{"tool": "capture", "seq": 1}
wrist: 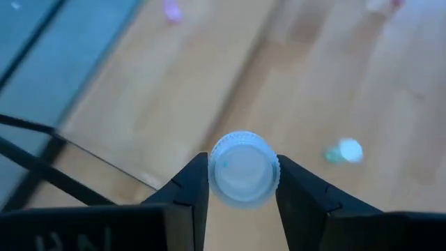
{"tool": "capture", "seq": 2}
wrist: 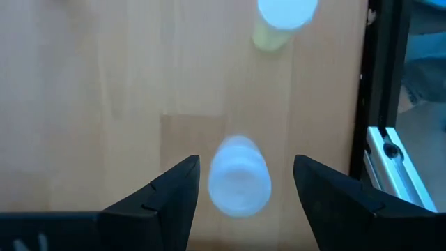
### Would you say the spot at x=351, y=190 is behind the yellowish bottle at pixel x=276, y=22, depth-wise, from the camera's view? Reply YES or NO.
NO

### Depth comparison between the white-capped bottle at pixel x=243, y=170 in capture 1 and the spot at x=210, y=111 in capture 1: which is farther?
the spot at x=210, y=111 in capture 1

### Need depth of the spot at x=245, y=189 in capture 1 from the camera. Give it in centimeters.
about 10 cm

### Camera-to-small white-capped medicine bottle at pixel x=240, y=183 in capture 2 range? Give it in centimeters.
about 11 cm

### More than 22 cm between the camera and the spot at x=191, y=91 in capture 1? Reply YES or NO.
YES

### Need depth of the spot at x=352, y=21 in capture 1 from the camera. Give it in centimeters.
about 39 cm

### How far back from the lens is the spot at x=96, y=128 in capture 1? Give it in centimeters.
about 32 cm

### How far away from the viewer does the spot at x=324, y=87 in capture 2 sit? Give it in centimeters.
about 16 cm

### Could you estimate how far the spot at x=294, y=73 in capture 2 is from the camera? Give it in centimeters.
about 16 cm

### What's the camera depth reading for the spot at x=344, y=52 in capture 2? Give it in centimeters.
about 16 cm

